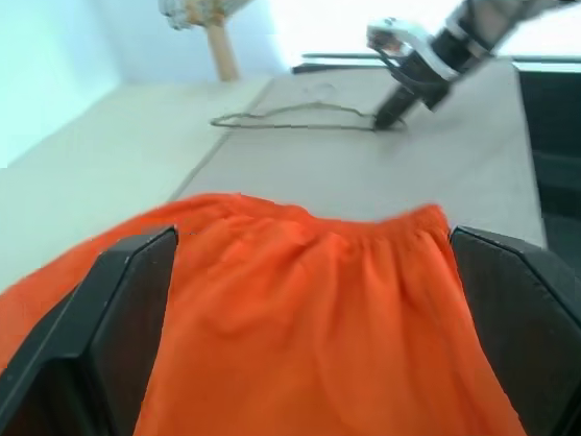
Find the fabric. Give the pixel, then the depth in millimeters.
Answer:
[306,322], 298 millimeters

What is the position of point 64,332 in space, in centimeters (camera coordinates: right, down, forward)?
(-3.5, 1.8, 6.2)

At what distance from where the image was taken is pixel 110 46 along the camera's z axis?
0.893 meters

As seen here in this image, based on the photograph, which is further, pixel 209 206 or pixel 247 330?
pixel 209 206

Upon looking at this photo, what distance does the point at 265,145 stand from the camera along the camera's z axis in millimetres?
572

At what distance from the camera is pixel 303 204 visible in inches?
17.40

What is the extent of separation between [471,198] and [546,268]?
0.338m

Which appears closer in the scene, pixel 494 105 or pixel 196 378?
pixel 196 378

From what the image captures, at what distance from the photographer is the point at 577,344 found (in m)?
0.063

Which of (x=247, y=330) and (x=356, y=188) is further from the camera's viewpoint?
(x=356, y=188)

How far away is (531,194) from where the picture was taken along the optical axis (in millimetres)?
375

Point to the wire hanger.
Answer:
[295,121]

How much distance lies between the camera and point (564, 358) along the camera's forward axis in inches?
2.57

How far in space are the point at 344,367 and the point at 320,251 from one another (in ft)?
0.354

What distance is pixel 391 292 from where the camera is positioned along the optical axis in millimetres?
295

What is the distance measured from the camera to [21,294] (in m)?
0.389

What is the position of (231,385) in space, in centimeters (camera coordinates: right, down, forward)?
(-4.0, 11.3, 27.5)

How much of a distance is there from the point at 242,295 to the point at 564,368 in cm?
28.0

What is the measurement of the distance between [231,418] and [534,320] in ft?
0.752
